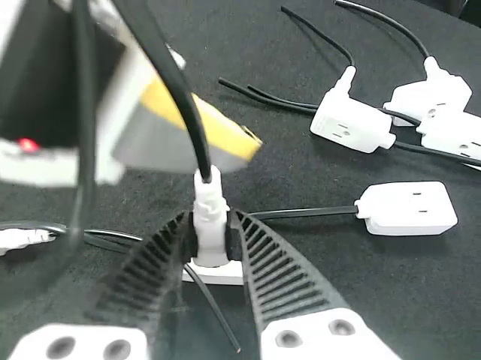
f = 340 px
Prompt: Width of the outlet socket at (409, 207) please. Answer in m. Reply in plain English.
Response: The outlet socket at (409, 207) measures 0.03 m across.

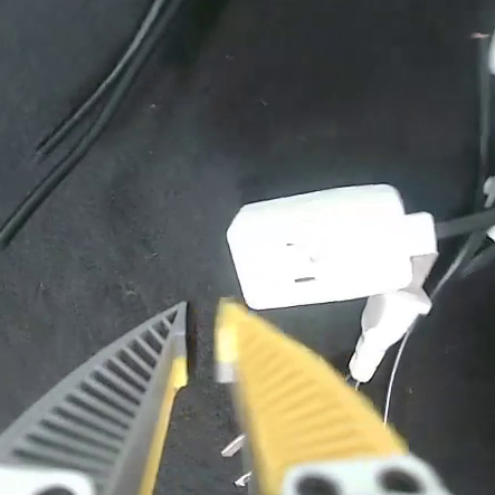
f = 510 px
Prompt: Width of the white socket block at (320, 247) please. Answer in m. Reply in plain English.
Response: The white socket block at (320, 247) measures 0.03 m across.

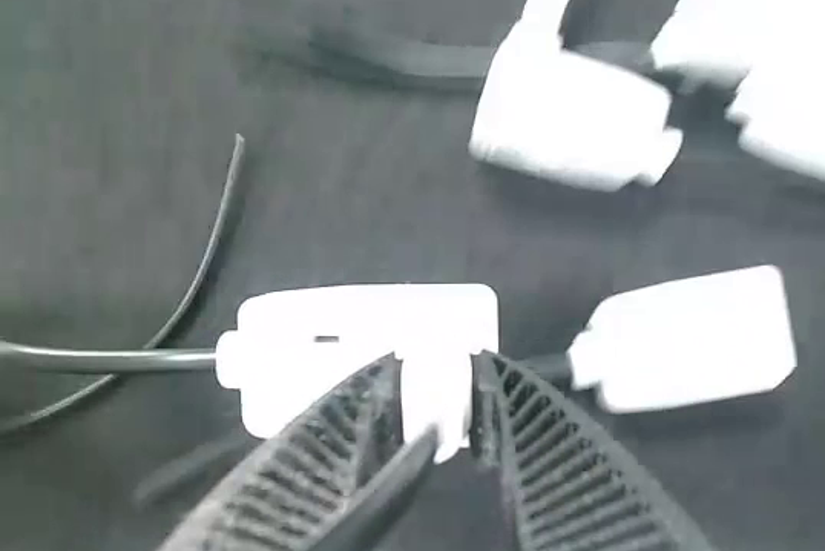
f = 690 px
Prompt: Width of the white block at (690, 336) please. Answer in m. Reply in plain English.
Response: The white block at (690, 336) measures 0.03 m across.

